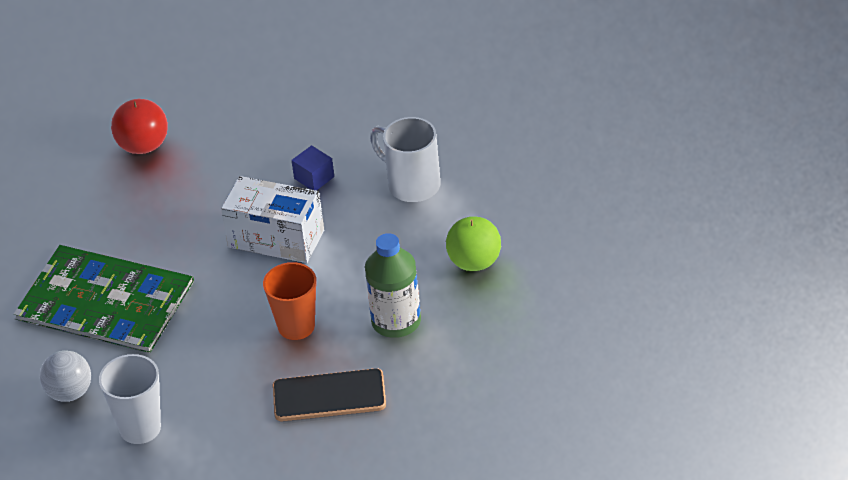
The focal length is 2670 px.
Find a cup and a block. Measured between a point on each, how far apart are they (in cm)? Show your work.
Cup: pixel (292, 299), depth ~ 348.1 cm
Block: pixel (313, 168), depth ~ 372.8 cm
Offset in the image plane ~ 17.8 cm
Depth offset = 372.8 - 348.1 = 24.7 cm
Straight-line distance = sqrt(offset in the image plane**2 + depth offset**2) = sqrt(17.8**2 + 24.7**2) = 30.4 cm
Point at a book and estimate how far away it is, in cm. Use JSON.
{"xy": [104, 298], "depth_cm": 361.3}
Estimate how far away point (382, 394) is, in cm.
345.7
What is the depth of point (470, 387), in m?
3.466
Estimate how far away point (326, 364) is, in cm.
351.3
